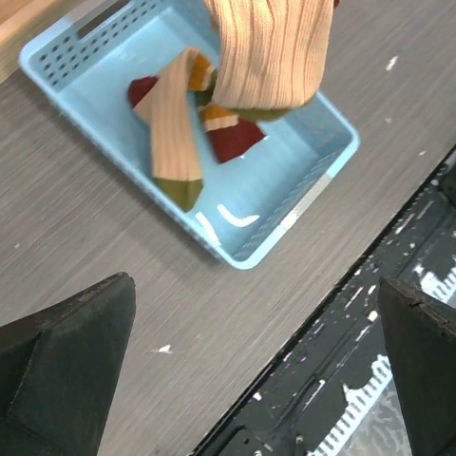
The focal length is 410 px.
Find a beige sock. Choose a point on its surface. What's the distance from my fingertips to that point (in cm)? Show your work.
Where the fingertips would meet: pixel (255, 279), depth ≈ 14.9 cm
Beige sock: pixel (275, 30), depth ≈ 21.2 cm
Forward = object depth − fingertip depth = 21.2 − 14.9 = 6.3 cm
Right of the fingertips ≈ 0.9 cm
Down from the fingertips ≈ -12.1 cm
Straight-line distance = √(forward² + right² + down²) = √(6.3² + 0.9² + (-12.1)²) = 13.7 cm
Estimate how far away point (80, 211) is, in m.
0.45
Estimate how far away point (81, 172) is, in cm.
45.2
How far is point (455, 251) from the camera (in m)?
0.58
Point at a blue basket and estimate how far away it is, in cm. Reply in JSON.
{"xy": [263, 187], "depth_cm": 50.9}
